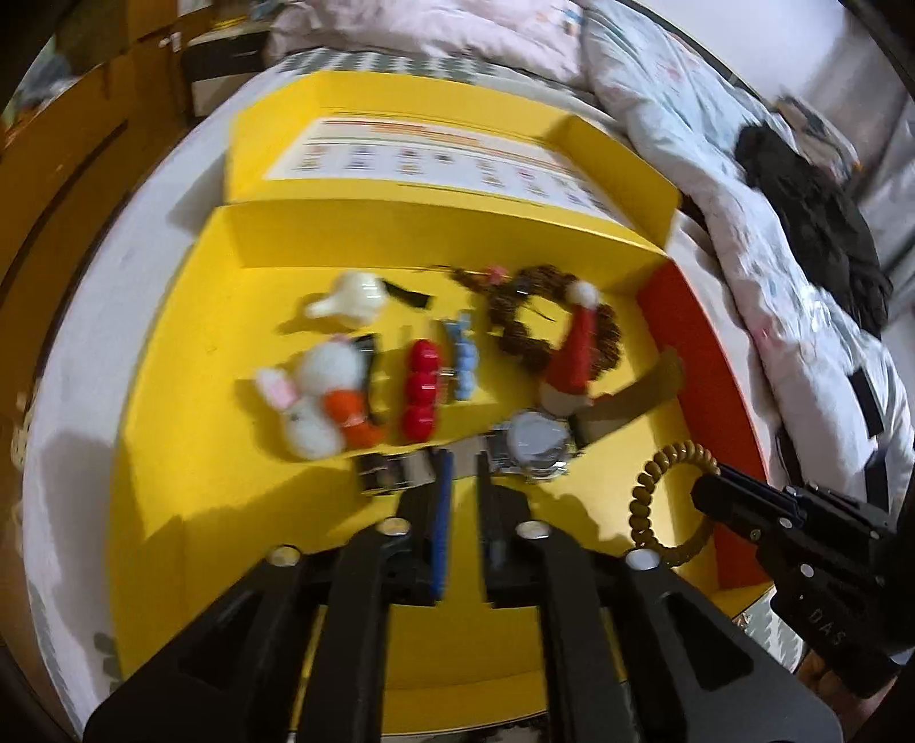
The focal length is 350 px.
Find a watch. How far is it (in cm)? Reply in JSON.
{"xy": [535, 444], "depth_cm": 16.9}
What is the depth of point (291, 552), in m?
0.066
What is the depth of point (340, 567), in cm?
6.3
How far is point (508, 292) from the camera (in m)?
0.215
